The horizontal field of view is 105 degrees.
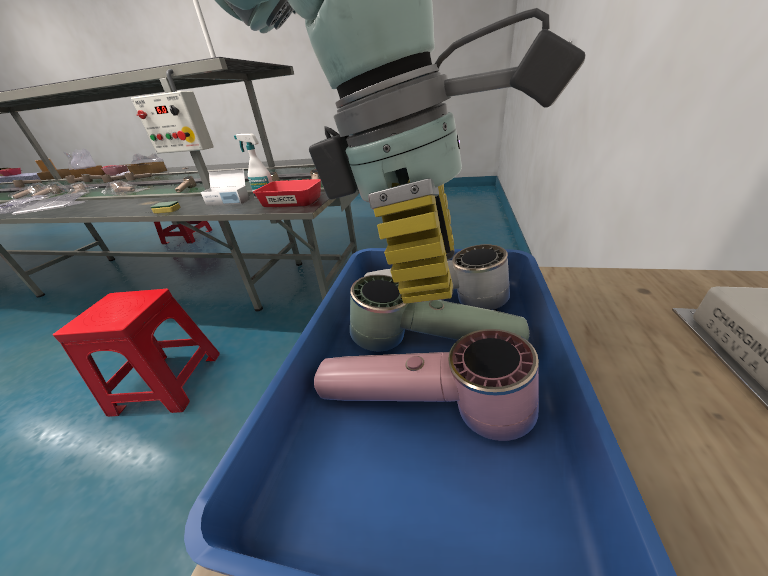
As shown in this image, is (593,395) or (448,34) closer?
(593,395)

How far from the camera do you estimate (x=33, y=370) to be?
1.643 meters

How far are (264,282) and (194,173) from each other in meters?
0.931

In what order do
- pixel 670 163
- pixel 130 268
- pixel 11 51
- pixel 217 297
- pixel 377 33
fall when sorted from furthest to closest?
pixel 11 51, pixel 130 268, pixel 217 297, pixel 670 163, pixel 377 33

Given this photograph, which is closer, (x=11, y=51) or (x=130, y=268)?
(x=130, y=268)

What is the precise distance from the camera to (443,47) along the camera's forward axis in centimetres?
316.6

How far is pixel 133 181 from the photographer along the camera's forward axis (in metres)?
2.108

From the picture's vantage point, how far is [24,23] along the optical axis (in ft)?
12.815

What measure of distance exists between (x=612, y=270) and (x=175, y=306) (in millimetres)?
1609

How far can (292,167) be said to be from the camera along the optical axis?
1.979 meters

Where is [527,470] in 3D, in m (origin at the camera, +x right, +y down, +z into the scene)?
(0.087, 0.111, 0.179)

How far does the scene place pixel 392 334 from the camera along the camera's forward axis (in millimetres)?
259

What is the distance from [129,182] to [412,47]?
262.8 centimetres

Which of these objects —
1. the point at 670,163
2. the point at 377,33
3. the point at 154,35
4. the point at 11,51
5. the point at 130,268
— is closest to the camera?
the point at 377,33

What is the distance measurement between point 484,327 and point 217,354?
1706 mm

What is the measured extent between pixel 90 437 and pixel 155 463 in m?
0.392

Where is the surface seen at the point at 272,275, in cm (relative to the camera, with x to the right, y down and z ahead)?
(-87.6, -9.8, 231.8)

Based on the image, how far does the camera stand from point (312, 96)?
3683 mm

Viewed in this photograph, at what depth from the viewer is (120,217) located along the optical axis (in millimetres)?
1339

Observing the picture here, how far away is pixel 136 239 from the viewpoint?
130.82 inches

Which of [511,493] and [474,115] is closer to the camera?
[511,493]

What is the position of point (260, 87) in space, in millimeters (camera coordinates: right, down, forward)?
(-1569, -2548, 3748)

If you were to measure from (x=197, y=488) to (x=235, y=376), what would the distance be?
509 mm
